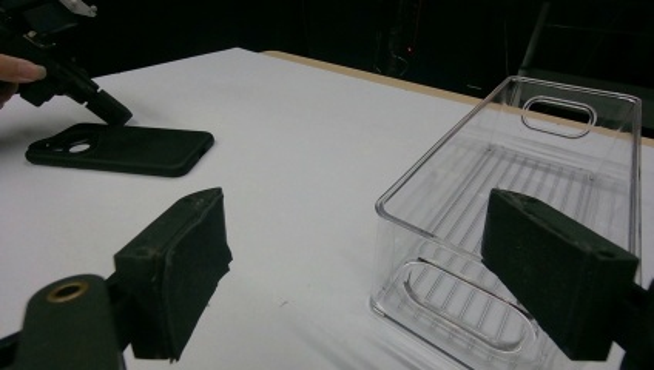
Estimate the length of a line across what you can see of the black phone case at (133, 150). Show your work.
Real size ≈ 17.1 cm
Endpoints: (35, 143), (203, 155)
Apparent size = √((203 - 35)² + (155 - 143)²) = 168 px
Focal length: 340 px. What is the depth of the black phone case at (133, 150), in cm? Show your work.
Distance = focal length · real size / apparent size = 340 · 17.1 / 168 = 34.6 cm
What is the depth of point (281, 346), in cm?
17.6
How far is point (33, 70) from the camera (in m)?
0.30
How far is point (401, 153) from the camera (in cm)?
34.3
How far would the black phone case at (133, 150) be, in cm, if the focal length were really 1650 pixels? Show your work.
Distance = focal length · real size / apparent size = 1650 · 17.1 / 168 = 167.9 cm
